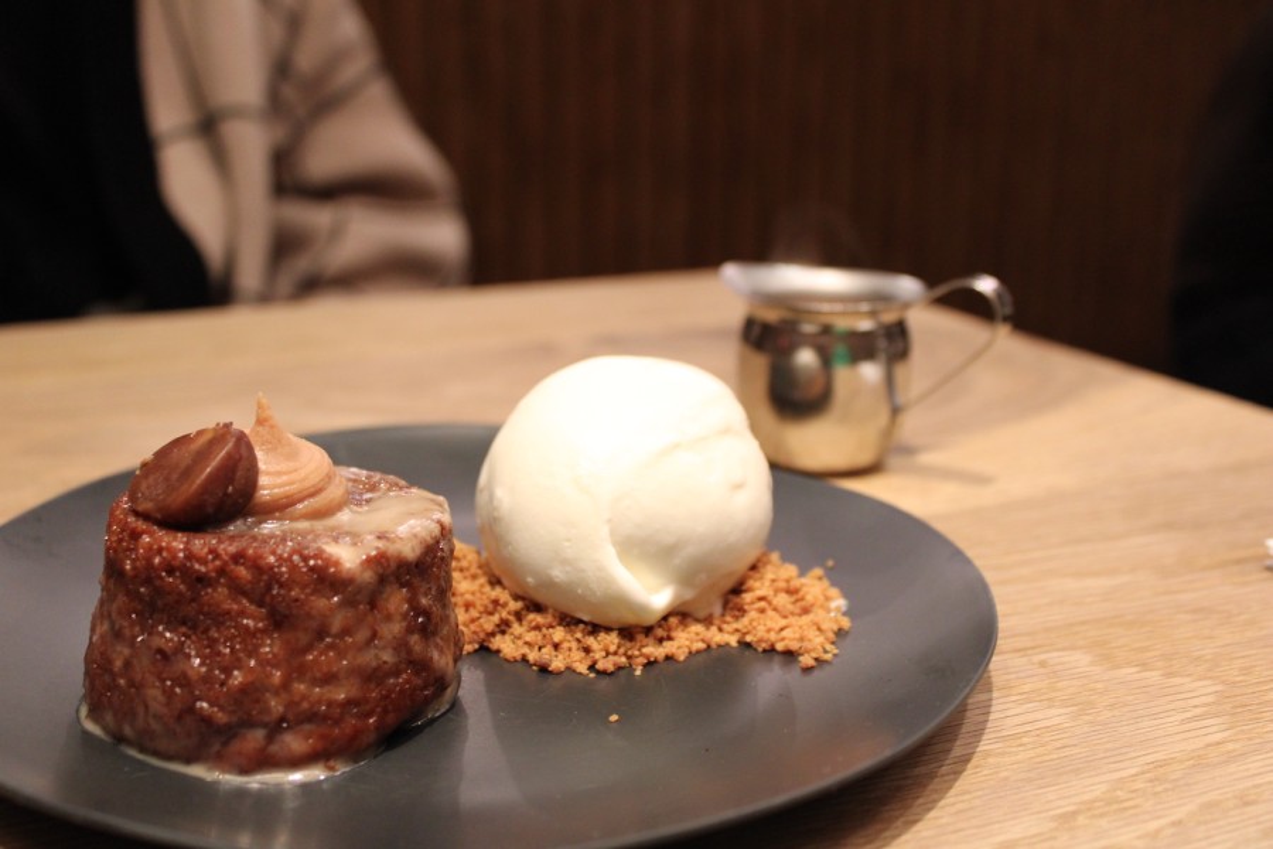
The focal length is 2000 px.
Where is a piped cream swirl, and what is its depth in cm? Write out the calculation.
Pixel: (292, 473)
Opposite edges: (256, 399), (321, 517)
Span in pixels = √((321 - 256)² + (517 - 399)²) = 135 px
True span ≈ 2.5 cm
Distance = focal length · true span / span in pixels = 2000 · 2.5 / 135 = 37.0 cm
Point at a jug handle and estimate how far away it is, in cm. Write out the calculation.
Pixel: (990, 338)
Opposite edges: (905, 409), (996, 278)
Span in pixels = √((996 - 905)² + (409 - 278)²) = 160 px
True span ≈ 4.1 cm
Distance = focal length · true span / span in pixels = 2000 · 4.1 / 160 = 51.2 cm
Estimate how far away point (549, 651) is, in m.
0.399
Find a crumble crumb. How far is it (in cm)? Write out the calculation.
Pixel: (669, 638)
Opposite edges: (460, 624), (847, 619)
Span in pixels = √((847 - 460)² + (624 - 619)²) = 387 px
True span ≈ 7.9 cm
Distance = focal length · true span / span in pixels = 2000 · 7.9 / 387 = 40.8 cm
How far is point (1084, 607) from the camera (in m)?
0.433
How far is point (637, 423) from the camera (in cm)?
41.7
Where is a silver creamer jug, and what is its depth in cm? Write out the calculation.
Pixel: (836, 358)
Opposite edges: (743, 403), (997, 282)
Span in pixels = √((997 - 743)² + (403 - 282)²) = 281 px
True span ≈ 7.4 cm
Distance = focal length · true span / span in pixels = 2000 · 7.4 / 281 = 52.7 cm
